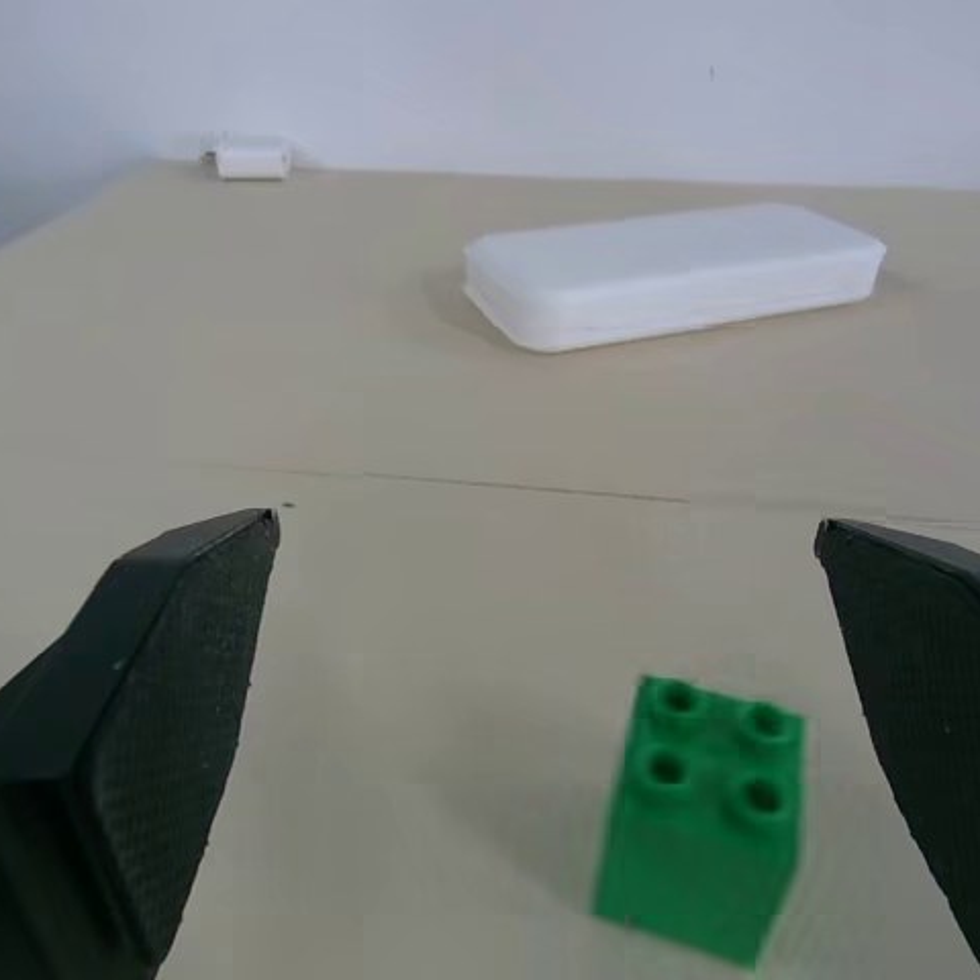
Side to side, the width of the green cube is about 32 millimetres.
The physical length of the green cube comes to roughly 49 millimetres.
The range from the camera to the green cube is 139 millimetres.
